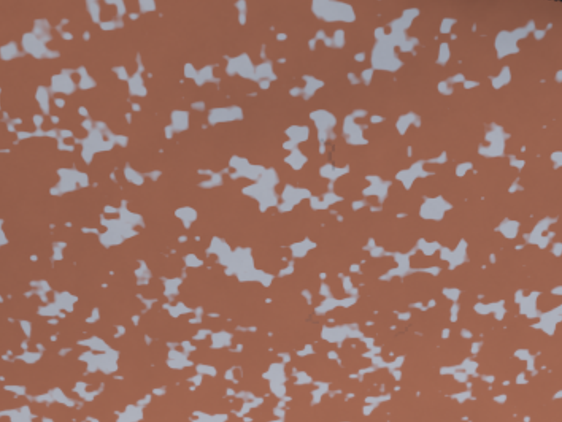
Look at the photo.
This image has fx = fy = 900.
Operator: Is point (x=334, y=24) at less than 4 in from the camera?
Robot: Nope
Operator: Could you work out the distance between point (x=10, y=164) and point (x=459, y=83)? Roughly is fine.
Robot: 3 in
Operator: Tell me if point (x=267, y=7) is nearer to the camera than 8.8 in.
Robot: Yep
